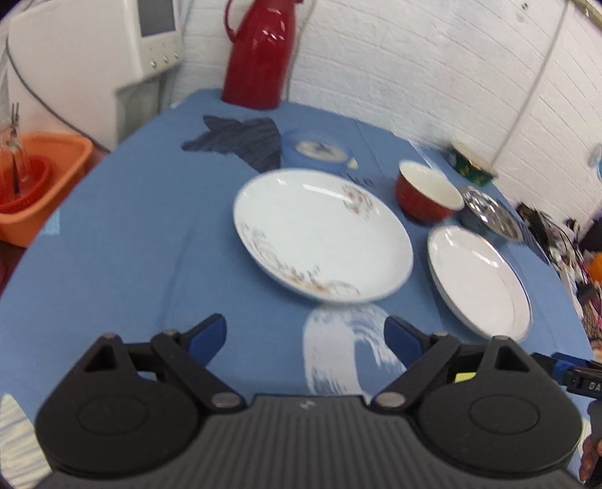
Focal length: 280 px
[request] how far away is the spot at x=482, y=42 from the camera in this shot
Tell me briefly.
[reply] Maybe 47.5 cm.
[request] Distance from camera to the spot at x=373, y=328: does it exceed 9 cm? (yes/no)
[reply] Yes
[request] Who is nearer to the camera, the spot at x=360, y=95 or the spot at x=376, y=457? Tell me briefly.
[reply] That would be the spot at x=376, y=457.
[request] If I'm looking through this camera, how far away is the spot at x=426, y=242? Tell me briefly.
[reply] Close to 34.9 cm.
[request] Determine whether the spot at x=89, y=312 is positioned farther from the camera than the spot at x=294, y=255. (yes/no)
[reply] No
